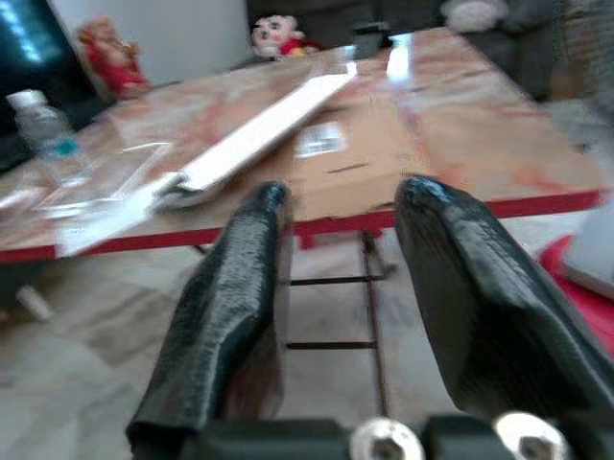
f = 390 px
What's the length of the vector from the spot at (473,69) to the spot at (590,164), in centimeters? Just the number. 33.1
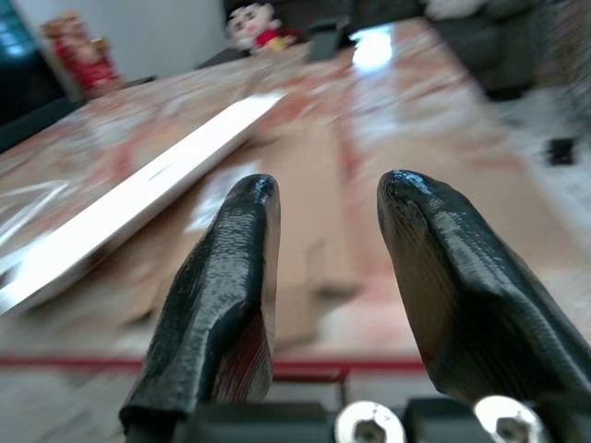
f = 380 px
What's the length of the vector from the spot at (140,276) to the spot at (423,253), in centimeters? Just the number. 22.5
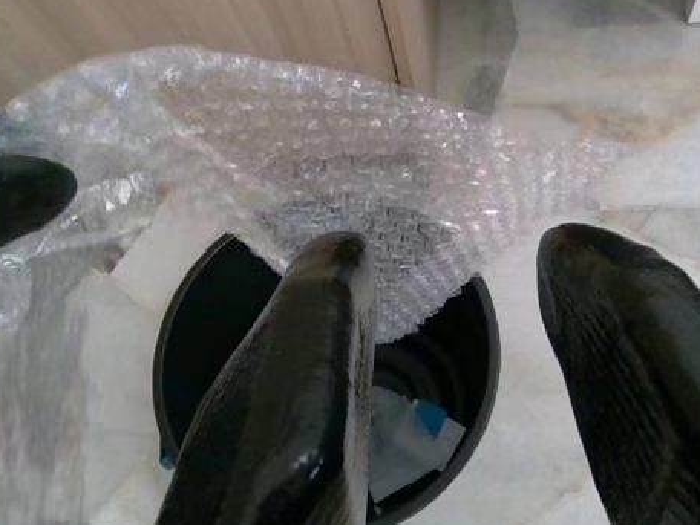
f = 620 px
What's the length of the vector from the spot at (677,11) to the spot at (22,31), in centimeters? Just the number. 85.7
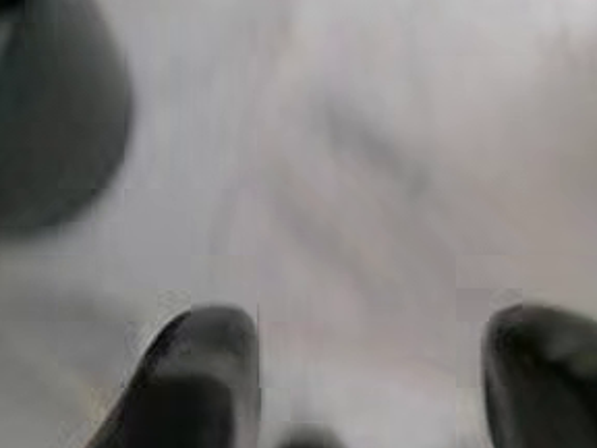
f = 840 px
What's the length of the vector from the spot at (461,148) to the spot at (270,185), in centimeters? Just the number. 16.0
